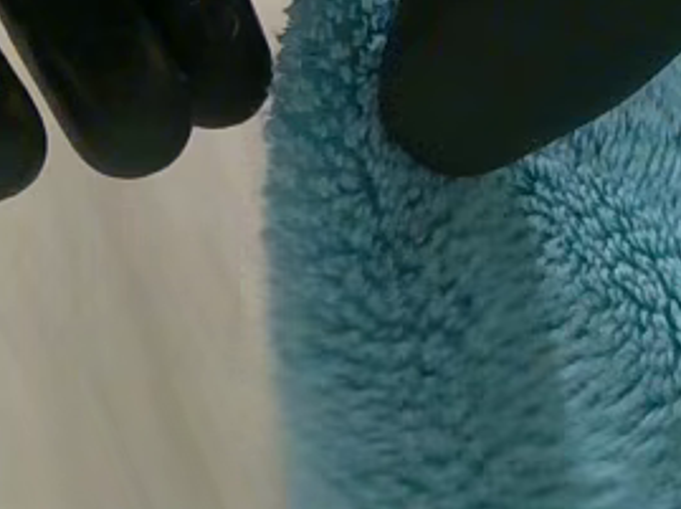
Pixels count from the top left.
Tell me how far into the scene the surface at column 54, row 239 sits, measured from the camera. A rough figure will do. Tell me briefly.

The surface at column 54, row 239 is at a depth of 56 cm.

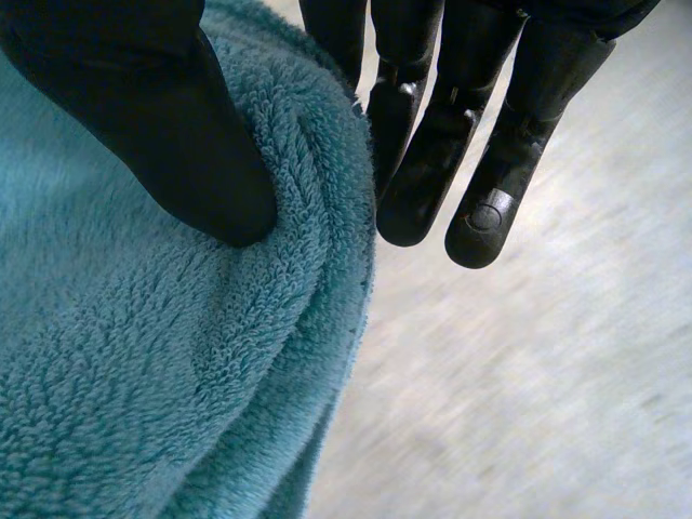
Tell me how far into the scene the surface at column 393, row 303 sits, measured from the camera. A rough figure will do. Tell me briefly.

The surface at column 393, row 303 is at a depth of 60 cm.

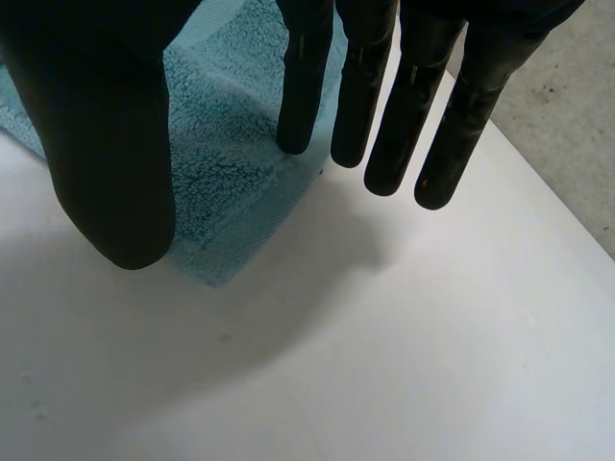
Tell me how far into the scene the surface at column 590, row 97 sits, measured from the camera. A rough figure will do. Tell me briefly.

The surface at column 590, row 97 is at a depth of 47 cm.

